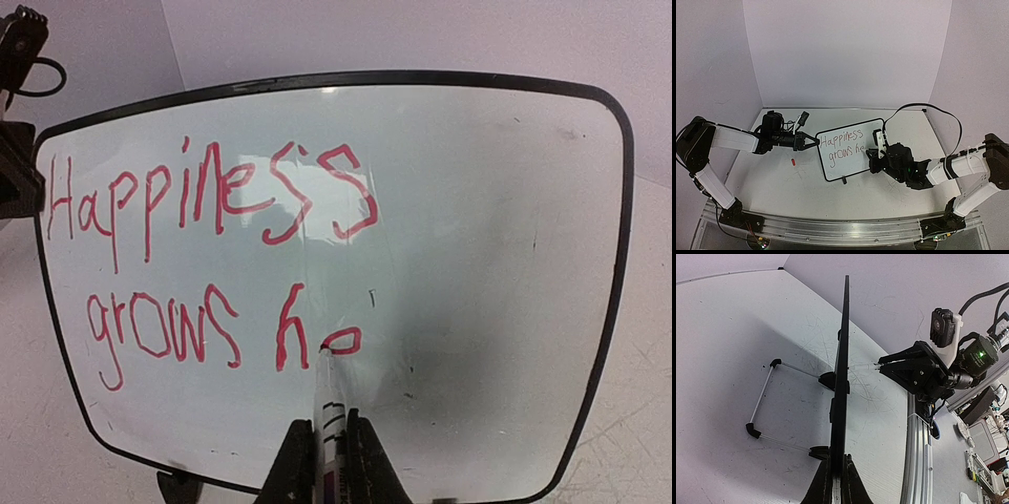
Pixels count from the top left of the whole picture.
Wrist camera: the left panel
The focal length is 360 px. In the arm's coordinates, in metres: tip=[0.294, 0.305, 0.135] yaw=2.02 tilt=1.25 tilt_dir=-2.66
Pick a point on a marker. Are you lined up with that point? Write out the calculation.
Marker: pixel (328, 411)
Going straight down, the gripper lands at: (354, 492)
Gap right in the picture ≈ -0.002 m
Gap up in the picture ≈ 0.005 m
Picture right, in the arm's axes = (cos(yaw), sin(yaw)) = (cos(2.02), sin(2.02)) = (-0.434, 0.901)
Picture up, in the arm's axes = (-sin(yaw), cos(yaw)) = (-0.901, -0.434)
Move = gap right × picture right + gap up × picture up = -0.002 × (-0.434, 0.901) + 0.005 × (-0.901, -0.434) = (-0.004, -0.004) m
Goal = tip + move = (0.294, 0.305) + (-0.004, -0.004) = (0.290, 0.301) m
Length of the move = √((-0.004)² + (-0.004)²) = 0.006 m
Lined up (within 0.02 m)? 0.006 < 0.02, so yes
